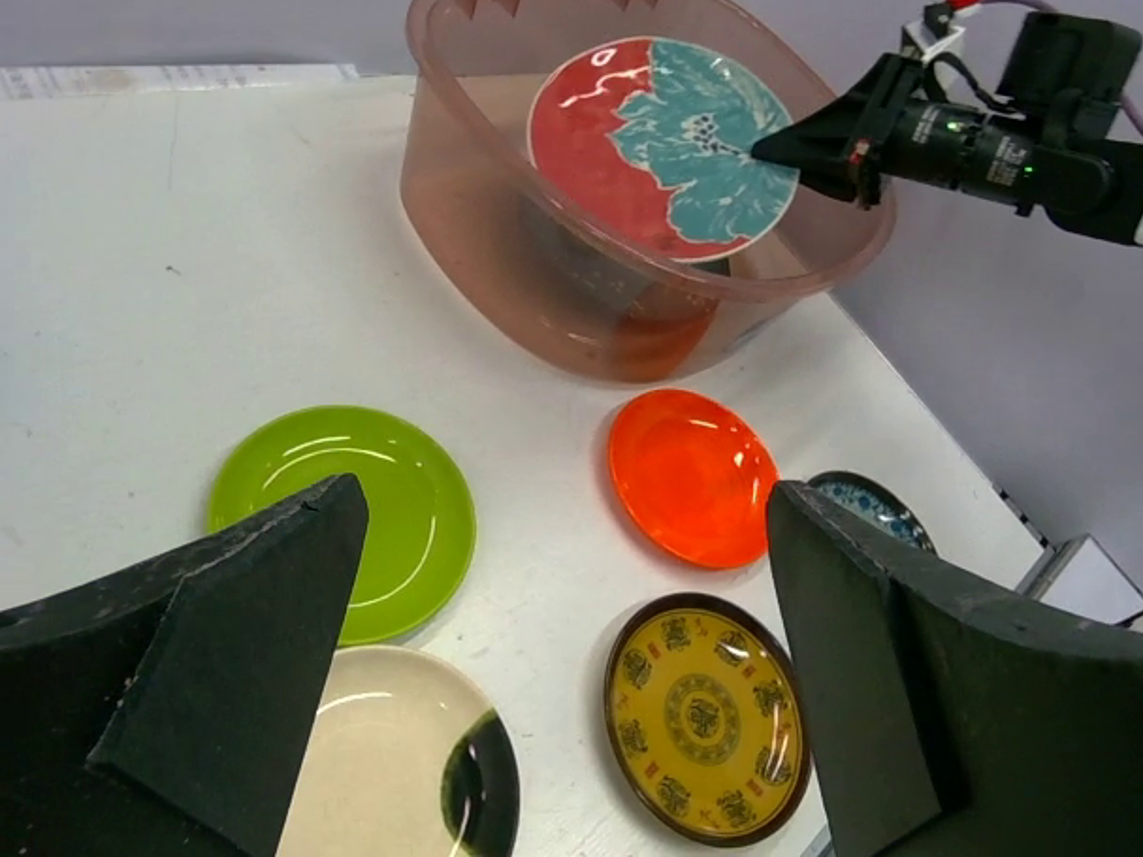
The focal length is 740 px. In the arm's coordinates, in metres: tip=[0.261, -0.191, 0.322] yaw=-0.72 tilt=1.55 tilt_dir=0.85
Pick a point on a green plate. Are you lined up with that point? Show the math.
Green plate: at (420, 537)
Going straight down, the gripper lands at: (328, 786)
Gap right in the image ≈ 0.023 m
Gap up in the image ≈ 0.140 m
Image right, in the arm's axes = (cos(yaw), sin(yaw)) = (cos(-0.72), sin(-0.72)) = (0.752, -0.659)
Image up, in the arm's axes = (-sin(yaw), cos(yaw)) = (0.659, 0.752)
Move = gap right · image right + gap up · image up = 0.023 · (0.752, -0.659) + 0.140 · (0.659, 0.752) = (0.110, 0.090) m
Goal = tip + move = (0.261, -0.191) + (0.110, 0.090) = (0.371, -0.101) m
Distance to move = √(0.110² + 0.090²) = 0.142 m
Lined up (within 0.02 m)? 0.142 ≥ 0.02, so no
